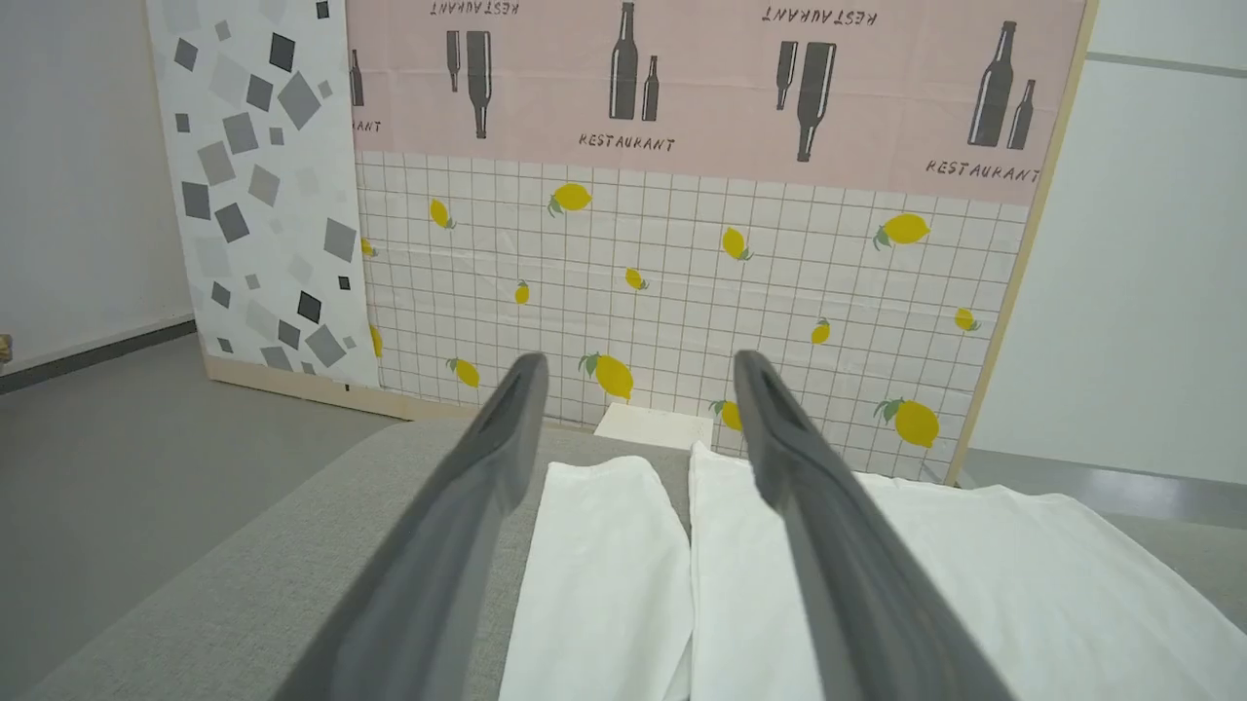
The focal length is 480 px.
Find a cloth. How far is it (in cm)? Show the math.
Pixel: (604, 609)
Edges: (523, 578), (689, 578)
Size in pixels = 689 − 523 = 166 px
Physical size ≈ 10.5 cm
Depth = focal length × physical size / size in pixels = 480 × 10.5 / 166 = 30.4 cm
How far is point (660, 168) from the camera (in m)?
0.88
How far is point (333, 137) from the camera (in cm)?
100.0
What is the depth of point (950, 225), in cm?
80.6
